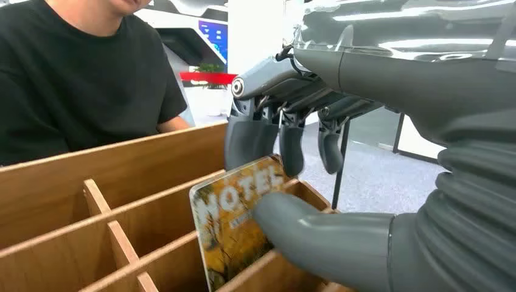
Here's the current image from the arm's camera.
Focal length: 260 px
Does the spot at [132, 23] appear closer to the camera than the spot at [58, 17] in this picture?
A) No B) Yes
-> A) No
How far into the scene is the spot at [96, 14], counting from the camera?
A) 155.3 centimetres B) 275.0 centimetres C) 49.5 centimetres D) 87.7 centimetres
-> C) 49.5 centimetres
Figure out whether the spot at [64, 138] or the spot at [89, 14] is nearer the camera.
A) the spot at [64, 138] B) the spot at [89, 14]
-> B) the spot at [89, 14]
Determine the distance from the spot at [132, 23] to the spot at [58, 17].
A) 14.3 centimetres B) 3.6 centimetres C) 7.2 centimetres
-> A) 14.3 centimetres
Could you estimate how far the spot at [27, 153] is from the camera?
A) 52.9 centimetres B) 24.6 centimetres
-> A) 52.9 centimetres
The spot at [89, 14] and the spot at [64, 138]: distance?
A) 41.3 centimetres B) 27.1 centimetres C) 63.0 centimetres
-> B) 27.1 centimetres
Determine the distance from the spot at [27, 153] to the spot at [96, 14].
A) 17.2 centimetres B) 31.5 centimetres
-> B) 31.5 centimetres
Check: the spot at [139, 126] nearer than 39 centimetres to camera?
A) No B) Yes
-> A) No
